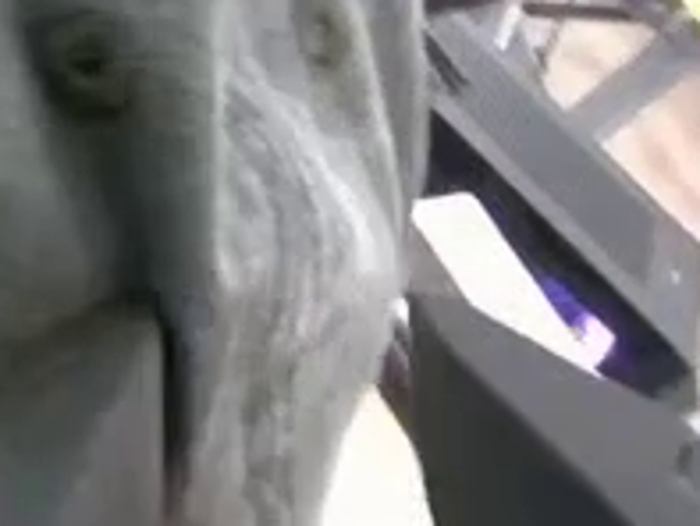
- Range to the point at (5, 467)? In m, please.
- 0.070 meters.
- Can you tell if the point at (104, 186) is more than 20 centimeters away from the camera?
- No
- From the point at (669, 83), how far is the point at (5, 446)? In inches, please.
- My estimate is 81.3 inches.
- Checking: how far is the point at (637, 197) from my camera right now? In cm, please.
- Looks like 132.1 centimeters.
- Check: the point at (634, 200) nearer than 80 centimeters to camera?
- No
